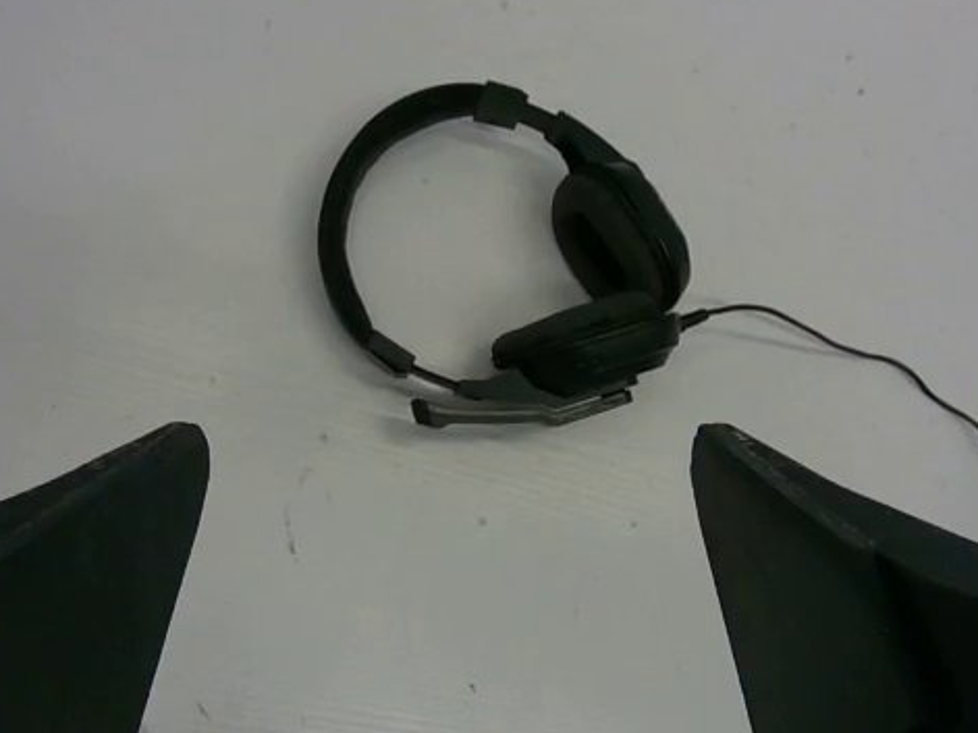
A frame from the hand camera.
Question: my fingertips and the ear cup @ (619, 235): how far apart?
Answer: 28.1 centimeters away.

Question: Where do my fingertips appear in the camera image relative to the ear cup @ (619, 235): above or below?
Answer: In the camera image, the fingertips are below the ear cup @ (619, 235).

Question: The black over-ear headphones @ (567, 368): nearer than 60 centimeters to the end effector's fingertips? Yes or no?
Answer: yes

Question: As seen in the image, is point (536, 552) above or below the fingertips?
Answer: Point (536, 552) appears below the fingertips in the image.

